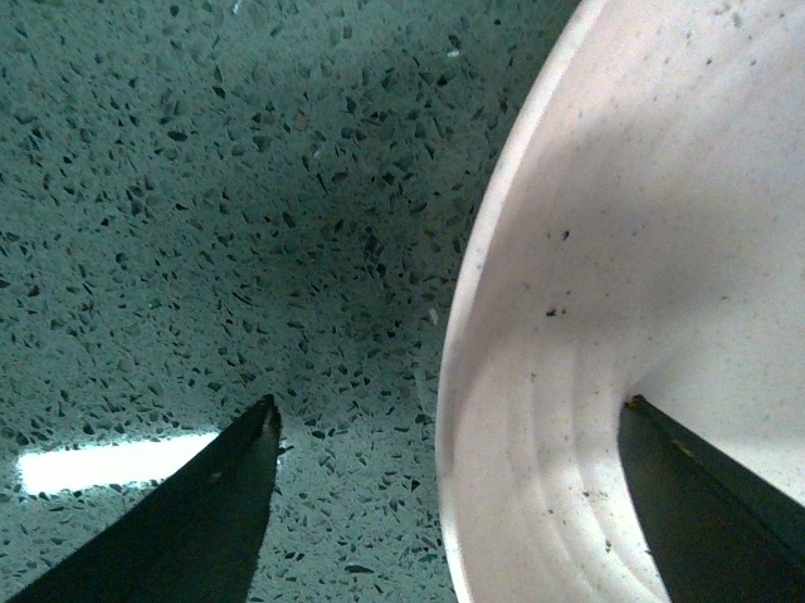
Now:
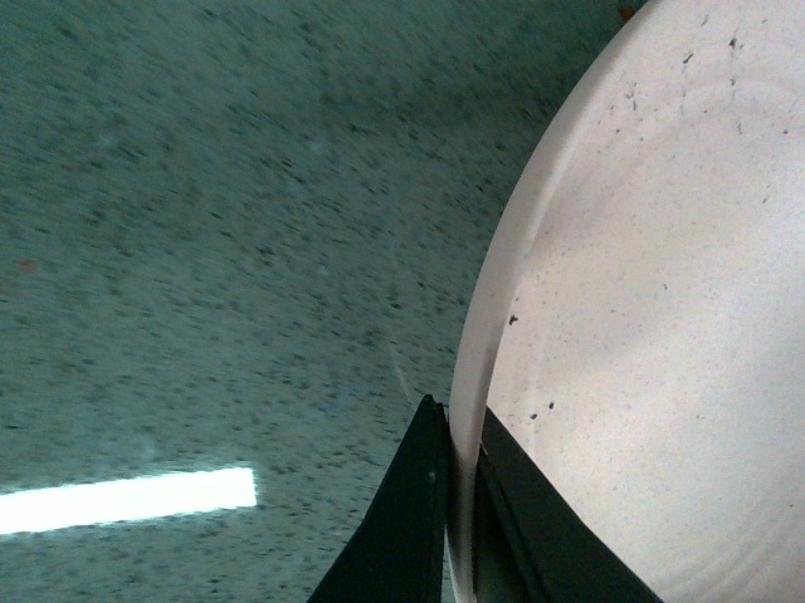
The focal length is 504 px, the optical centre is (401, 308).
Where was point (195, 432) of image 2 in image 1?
out of view
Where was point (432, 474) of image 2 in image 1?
on the gripper
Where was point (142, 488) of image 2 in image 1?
out of view
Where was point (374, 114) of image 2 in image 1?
out of view
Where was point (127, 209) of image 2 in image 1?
out of view
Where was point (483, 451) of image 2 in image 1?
on the gripper
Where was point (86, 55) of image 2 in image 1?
out of view
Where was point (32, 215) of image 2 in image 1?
out of view
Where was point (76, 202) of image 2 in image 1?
out of view
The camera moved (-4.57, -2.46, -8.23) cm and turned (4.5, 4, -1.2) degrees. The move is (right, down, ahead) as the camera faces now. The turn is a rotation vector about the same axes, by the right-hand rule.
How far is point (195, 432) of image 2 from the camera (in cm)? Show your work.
In image 1: out of view, so can't triangulate
Depth by eye ≈ 16.8 cm
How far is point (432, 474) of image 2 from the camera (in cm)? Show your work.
In image 1: it moves with the camera, so can't triangulate
Depth by eye ≈ 7.4 cm
